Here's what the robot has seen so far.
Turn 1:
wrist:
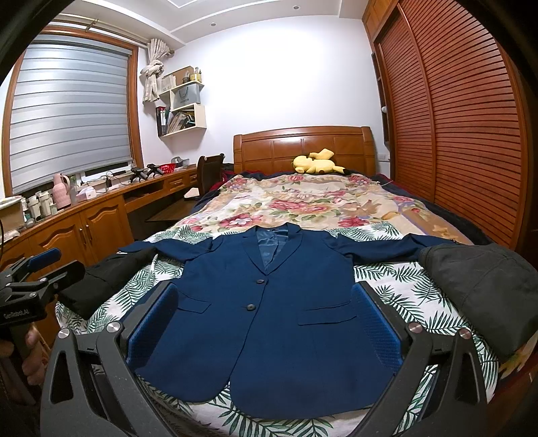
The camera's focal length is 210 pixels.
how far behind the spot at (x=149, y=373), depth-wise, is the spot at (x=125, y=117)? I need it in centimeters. About 123.6 cm.
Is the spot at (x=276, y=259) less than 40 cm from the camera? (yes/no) No.
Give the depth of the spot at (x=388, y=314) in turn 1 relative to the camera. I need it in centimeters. About 7.7 cm.
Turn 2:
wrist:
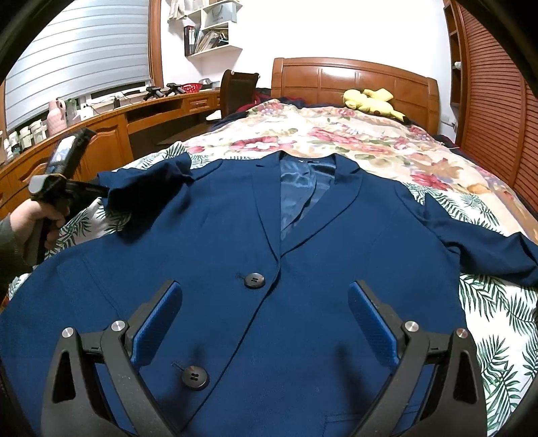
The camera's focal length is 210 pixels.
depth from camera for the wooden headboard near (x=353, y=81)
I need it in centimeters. About 118.8 cm.
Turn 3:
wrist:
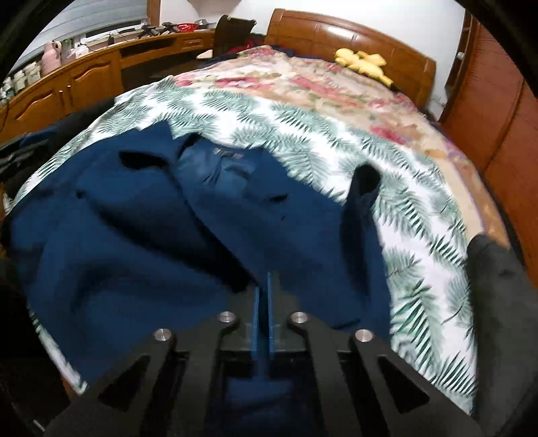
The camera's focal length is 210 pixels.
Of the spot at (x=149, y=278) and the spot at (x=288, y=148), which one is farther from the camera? The spot at (x=288, y=148).
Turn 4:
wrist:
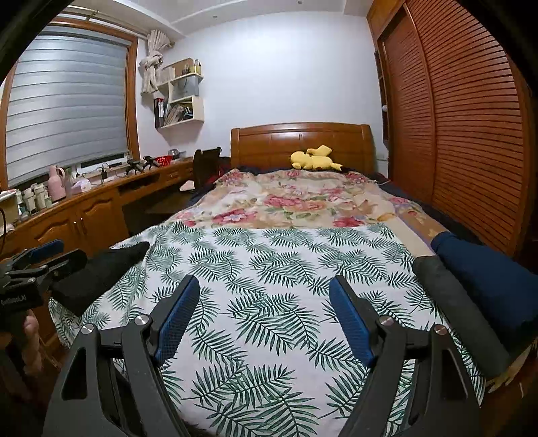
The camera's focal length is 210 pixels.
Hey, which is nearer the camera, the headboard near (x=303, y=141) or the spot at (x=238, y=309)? The spot at (x=238, y=309).
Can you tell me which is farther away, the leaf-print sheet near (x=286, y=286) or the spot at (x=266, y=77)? The spot at (x=266, y=77).
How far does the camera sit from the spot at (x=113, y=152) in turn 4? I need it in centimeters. About 140.0 cm.
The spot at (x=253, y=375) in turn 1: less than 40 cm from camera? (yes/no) Yes.
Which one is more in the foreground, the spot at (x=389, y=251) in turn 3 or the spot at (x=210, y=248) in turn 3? The spot at (x=210, y=248) in turn 3.
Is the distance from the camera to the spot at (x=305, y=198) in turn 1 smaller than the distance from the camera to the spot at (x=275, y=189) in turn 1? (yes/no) Yes.
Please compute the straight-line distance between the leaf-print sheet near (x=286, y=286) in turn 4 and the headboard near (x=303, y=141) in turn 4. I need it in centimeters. About 169.0 cm.
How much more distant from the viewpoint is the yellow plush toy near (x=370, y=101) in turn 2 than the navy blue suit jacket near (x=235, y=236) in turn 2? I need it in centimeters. About 88.5 cm.
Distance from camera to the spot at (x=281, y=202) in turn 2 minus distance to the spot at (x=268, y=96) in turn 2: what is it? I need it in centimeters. About -111.4 cm.
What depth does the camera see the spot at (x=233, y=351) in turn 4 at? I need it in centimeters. About 29.0 cm.
